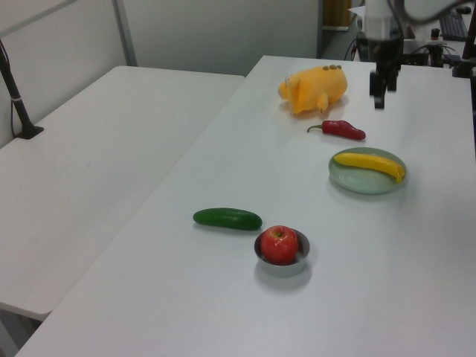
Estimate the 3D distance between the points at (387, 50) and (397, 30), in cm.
4.7
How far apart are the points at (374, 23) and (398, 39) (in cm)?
7.2
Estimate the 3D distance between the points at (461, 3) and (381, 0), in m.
0.166
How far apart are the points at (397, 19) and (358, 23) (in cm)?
11.8
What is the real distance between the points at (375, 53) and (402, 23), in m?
0.082
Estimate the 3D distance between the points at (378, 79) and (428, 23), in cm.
17.5
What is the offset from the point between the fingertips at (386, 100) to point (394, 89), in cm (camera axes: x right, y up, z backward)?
2.7, 2.9, -1.9
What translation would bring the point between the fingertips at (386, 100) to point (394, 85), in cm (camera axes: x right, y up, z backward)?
2.4, 3.9, -1.2
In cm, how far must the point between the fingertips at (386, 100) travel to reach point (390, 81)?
5.1
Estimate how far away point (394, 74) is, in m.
1.096
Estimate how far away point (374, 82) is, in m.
1.022
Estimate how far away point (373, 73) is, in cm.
101.2
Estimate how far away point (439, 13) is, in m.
0.832
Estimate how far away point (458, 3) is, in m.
0.814
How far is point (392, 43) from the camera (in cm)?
98.7
